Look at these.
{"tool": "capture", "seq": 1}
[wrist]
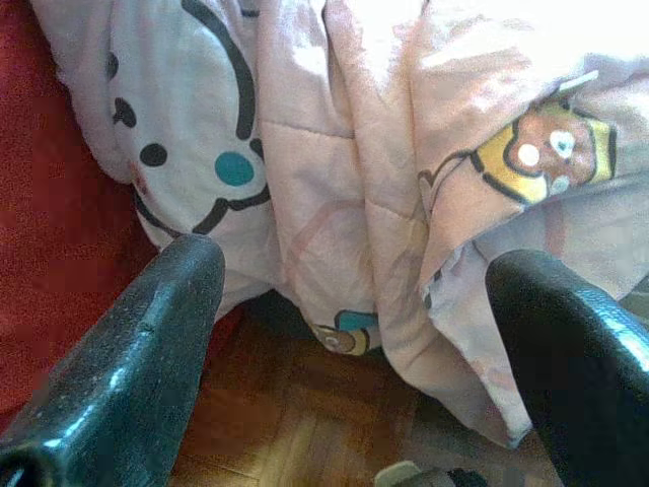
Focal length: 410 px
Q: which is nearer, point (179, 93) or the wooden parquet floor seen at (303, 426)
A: Point (179, 93).
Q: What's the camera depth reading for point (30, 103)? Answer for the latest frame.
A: About 30.0 centimeters.
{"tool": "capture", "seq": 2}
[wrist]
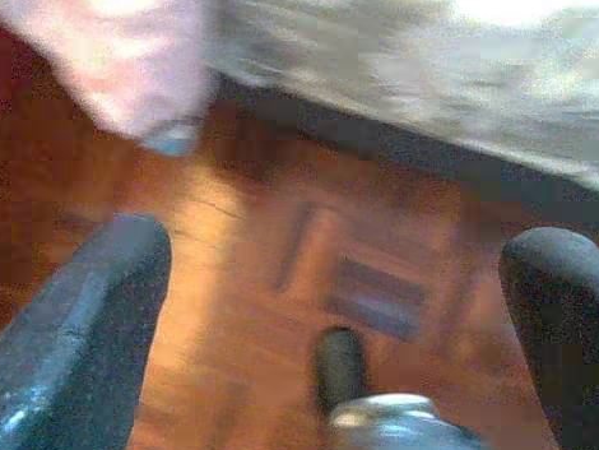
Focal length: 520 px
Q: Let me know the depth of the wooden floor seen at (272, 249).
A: About 68.5 centimeters.
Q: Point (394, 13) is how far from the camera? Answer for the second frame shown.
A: About 32.0 centimeters.
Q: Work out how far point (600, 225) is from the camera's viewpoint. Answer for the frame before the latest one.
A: About 23.1 centimeters.
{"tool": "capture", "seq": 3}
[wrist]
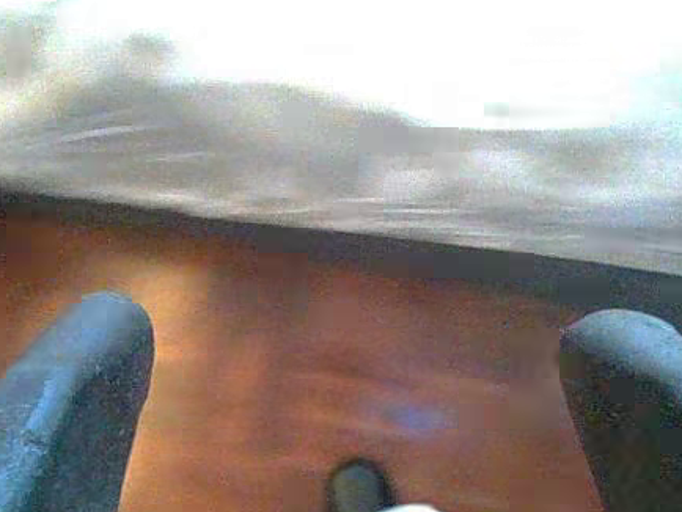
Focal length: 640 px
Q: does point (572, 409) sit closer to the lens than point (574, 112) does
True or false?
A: True.
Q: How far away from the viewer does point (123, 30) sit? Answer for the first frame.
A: About 26.9 centimeters.
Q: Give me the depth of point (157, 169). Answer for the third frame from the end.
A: About 31.4 centimeters.
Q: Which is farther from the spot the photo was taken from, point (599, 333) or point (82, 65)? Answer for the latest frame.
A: Point (82, 65).
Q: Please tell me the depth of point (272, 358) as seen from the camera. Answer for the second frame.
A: About 67.7 centimeters.
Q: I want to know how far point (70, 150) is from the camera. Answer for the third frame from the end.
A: About 34.0 centimeters.
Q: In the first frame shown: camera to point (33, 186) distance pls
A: About 32.0 centimeters.
